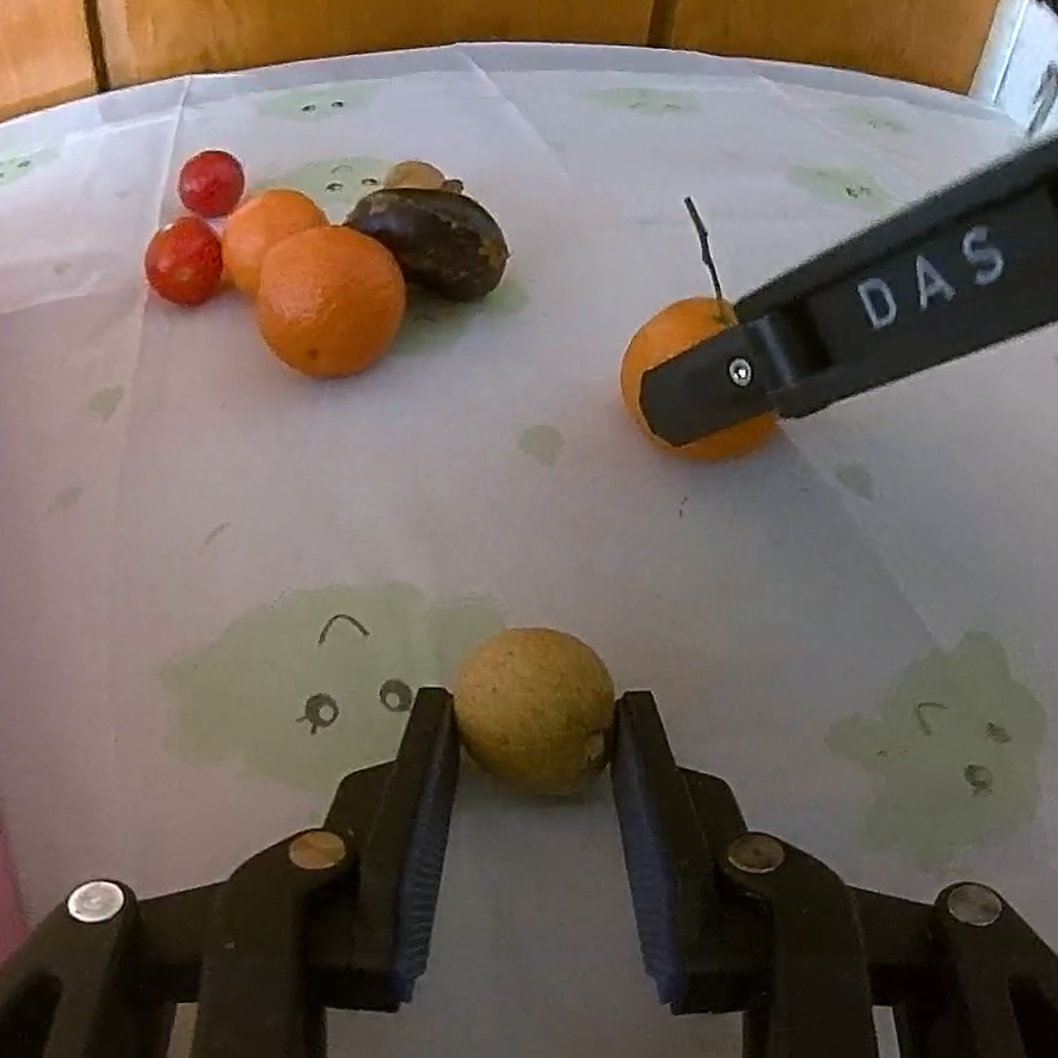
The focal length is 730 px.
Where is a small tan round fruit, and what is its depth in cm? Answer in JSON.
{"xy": [533, 695], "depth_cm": 10.5}
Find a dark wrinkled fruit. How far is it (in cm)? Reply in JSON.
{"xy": [447, 243], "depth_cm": 18.6}
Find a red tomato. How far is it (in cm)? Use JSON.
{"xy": [180, 258], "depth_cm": 19.2}
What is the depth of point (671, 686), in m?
0.140
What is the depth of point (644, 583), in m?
0.156
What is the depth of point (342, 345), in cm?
17.2
